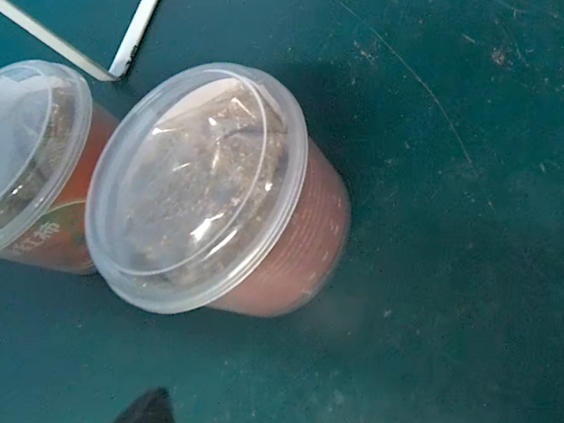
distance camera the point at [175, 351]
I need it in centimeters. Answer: Approximately 26.7cm.
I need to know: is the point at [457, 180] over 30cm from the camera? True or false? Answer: false
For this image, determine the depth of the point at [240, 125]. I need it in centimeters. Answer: 21.4cm.
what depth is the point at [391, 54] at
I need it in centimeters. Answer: It's roughly 26.4cm from the lens.
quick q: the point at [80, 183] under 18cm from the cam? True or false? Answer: false
